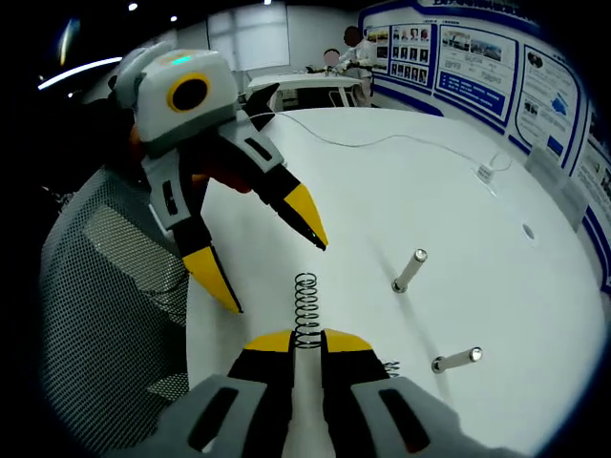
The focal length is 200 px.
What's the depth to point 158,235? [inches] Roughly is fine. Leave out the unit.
8
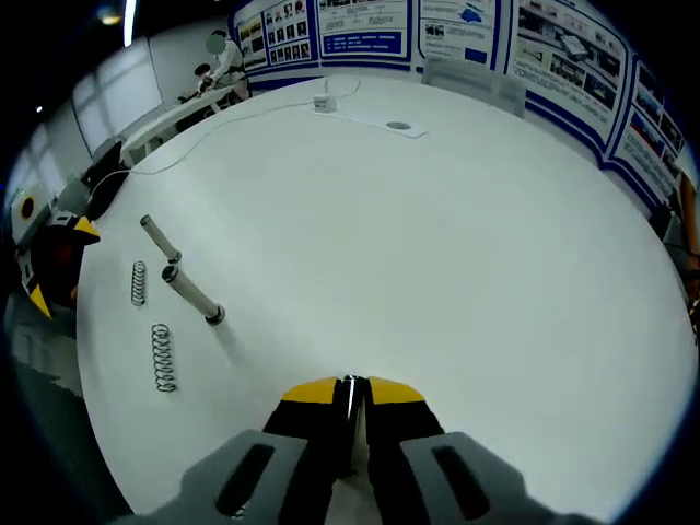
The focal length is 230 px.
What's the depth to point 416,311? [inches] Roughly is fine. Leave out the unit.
6
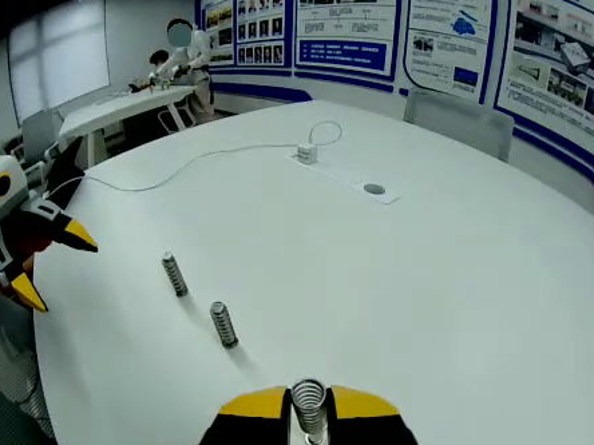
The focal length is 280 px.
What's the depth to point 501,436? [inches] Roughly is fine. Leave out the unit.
6
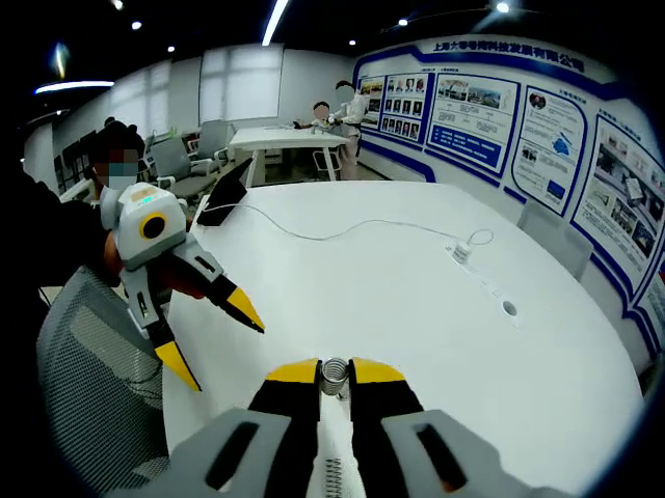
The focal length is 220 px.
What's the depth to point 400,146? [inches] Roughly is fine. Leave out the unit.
116
